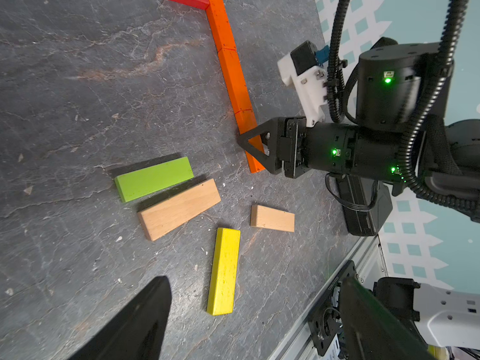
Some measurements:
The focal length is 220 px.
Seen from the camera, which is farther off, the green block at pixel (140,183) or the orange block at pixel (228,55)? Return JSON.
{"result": "orange block"}
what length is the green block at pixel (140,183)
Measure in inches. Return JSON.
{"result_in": 3.0}
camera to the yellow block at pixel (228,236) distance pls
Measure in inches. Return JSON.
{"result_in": 10.6}
